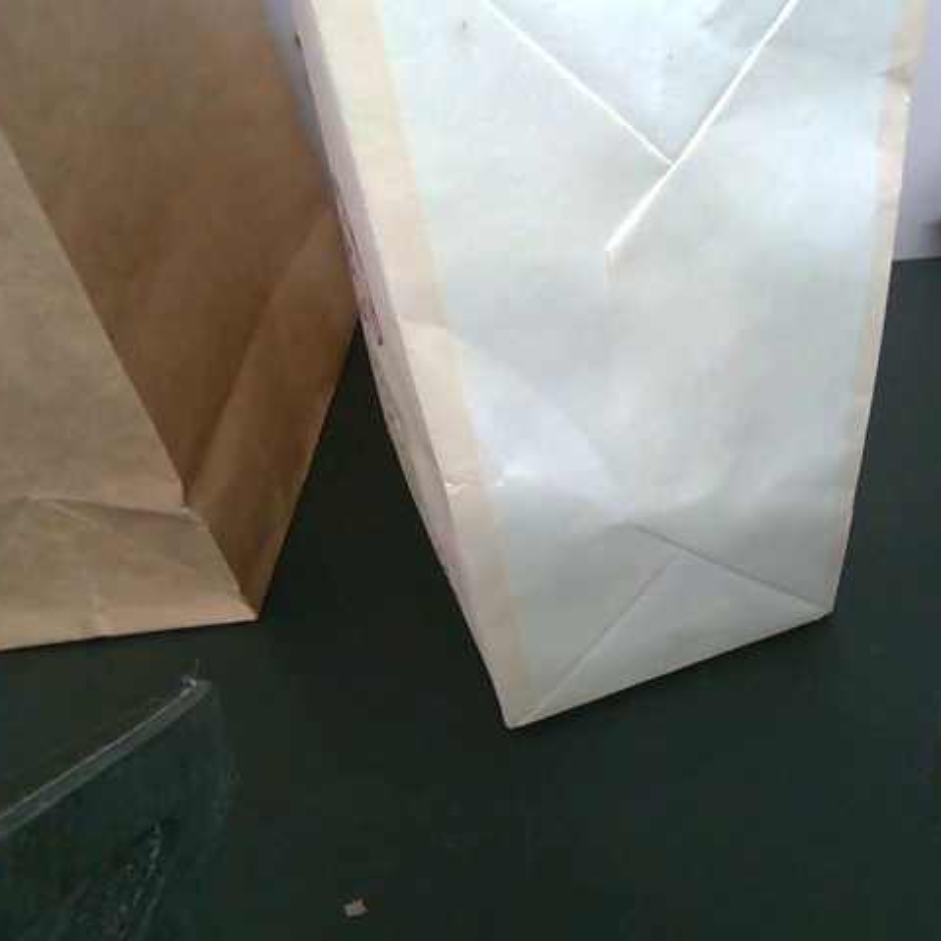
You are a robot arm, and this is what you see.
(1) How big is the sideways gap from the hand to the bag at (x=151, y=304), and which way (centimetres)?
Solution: left: 13.0 cm
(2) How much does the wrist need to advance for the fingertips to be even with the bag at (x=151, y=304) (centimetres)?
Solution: 15.5 cm
